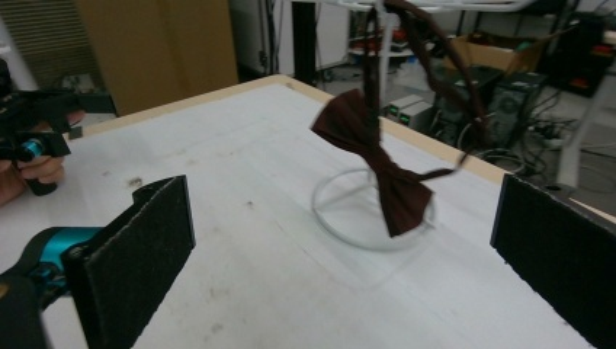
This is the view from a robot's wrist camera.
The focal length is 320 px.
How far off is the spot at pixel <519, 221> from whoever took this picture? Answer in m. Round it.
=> From the viewpoint of this photo, the spot at pixel <519, 221> is 0.08 m away.
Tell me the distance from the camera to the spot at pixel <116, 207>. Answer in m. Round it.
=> Relative to the camera, the spot at pixel <116, 207> sits at a depth of 0.36 m.
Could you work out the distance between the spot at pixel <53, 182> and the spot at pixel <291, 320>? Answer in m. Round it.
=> As the crow flies, the spot at pixel <53, 182> to the spot at pixel <291, 320> is 0.34 m.
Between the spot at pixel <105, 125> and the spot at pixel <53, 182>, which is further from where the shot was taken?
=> Of the spot at pixel <53, 182> and the spot at pixel <105, 125>, the one sitting further away is the spot at pixel <105, 125>.
